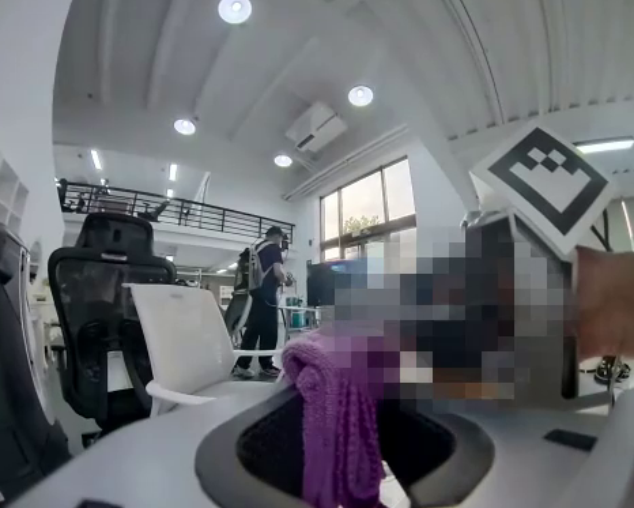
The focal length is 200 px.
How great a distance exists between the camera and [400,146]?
4567 mm

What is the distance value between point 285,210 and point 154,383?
670.6 cm

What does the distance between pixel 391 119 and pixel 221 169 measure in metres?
4.679

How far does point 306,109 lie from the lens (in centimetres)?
478.7

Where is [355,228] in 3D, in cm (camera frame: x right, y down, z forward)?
(106.0, -72.6, 562.5)

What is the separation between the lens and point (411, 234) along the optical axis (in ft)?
14.418

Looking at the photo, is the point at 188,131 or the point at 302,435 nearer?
the point at 302,435

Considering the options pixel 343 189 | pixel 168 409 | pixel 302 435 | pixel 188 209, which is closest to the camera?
pixel 302 435

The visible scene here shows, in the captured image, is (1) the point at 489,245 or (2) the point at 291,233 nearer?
(1) the point at 489,245

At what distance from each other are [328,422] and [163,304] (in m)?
0.829

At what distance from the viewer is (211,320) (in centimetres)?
86.1

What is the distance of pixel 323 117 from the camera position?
4.608 metres

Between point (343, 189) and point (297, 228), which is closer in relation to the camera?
point (343, 189)

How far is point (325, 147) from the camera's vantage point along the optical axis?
228.26 inches

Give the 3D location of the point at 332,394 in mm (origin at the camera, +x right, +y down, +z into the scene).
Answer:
(5, 53, 68)

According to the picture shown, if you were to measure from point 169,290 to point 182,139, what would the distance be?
6.028 metres

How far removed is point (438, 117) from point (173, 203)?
5912 mm

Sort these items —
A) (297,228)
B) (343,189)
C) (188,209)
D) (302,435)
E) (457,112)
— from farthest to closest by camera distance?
(297,228) → (343,189) → (188,209) → (457,112) → (302,435)

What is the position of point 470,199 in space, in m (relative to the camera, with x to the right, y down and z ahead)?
(2.512, -0.977, 2.898)

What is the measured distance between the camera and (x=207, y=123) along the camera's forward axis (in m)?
4.837

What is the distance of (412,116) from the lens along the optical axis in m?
1.573

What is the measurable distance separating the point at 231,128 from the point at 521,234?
6614 millimetres

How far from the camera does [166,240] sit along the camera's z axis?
4.566m
